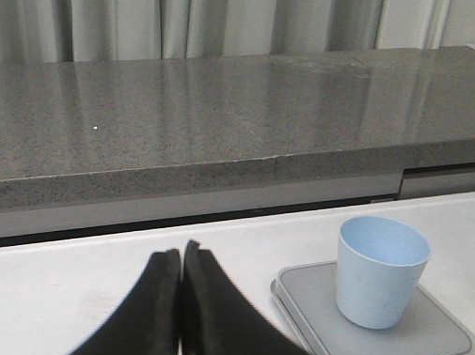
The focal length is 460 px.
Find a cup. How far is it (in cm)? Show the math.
Location: (383, 253)
Edges: (378, 327), (386, 218)
Size in pixels = √((386 − 378)² + (327 − 218)²) = 109 px
Real size ≈ 9.8 cm
Distance from the camera = focal length × real size ÷ size in pixels = 460 × 9.8 ÷ 109 = 41.4 cm
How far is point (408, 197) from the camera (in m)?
0.723
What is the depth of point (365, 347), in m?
0.403
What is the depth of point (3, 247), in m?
0.594
